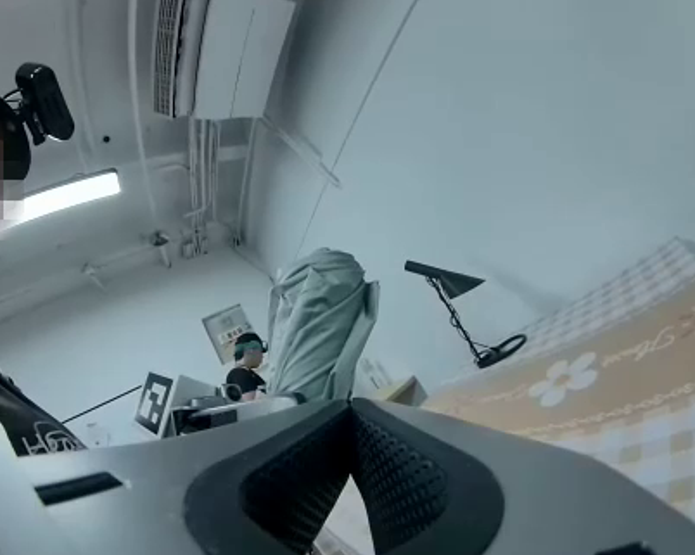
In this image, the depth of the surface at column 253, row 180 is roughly 227 cm.
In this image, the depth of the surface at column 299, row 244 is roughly 214 cm.
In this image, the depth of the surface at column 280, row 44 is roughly 123 cm.
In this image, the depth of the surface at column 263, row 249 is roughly 272 cm.
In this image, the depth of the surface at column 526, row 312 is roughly 100 cm.
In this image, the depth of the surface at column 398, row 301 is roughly 155 cm.
